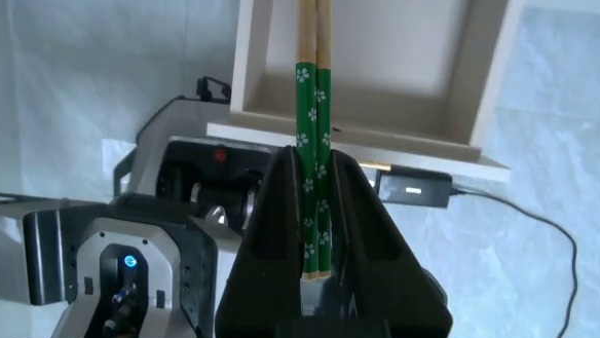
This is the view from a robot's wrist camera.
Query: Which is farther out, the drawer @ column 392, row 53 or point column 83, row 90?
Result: point column 83, row 90
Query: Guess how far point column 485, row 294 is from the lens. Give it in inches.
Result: about 43.0 inches
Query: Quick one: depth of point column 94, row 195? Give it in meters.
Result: about 1.226 meters
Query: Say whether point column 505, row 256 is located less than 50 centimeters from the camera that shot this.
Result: no
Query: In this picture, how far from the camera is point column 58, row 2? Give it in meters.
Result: about 0.973 meters
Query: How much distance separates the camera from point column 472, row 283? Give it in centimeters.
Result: about 108.4 centimeters
